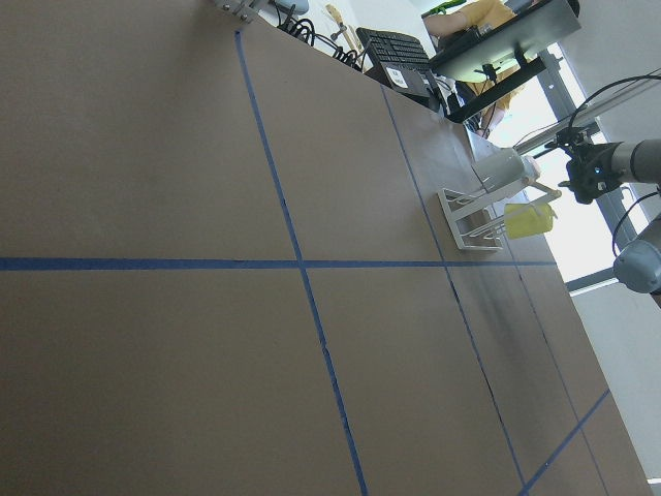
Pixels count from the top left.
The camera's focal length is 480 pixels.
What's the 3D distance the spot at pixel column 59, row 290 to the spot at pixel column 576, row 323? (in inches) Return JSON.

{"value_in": 56.0}

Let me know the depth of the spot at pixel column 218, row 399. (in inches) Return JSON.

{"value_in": 16.7}

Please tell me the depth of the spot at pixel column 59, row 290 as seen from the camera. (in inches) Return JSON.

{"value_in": 14.1}

